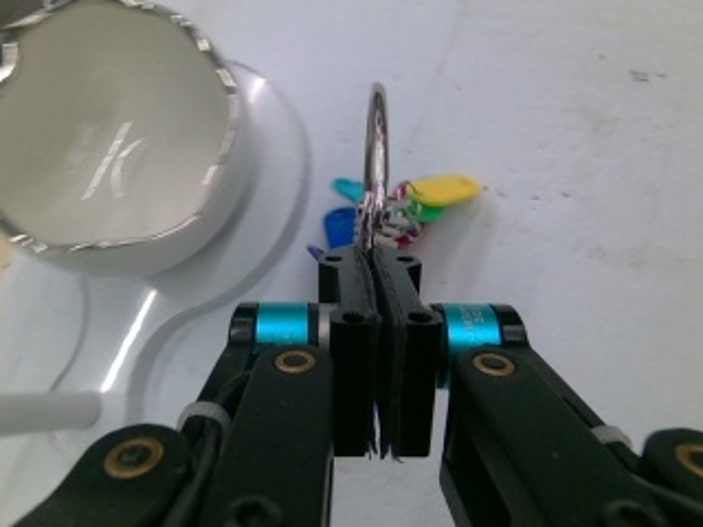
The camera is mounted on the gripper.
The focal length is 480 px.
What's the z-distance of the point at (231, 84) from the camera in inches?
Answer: 9
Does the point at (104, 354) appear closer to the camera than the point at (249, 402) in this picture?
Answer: no
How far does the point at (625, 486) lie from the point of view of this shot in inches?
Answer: 2
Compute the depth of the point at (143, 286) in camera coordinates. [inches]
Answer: 11
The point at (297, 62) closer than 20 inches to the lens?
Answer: yes
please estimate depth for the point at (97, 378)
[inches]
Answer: 10
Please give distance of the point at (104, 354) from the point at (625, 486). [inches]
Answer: 11
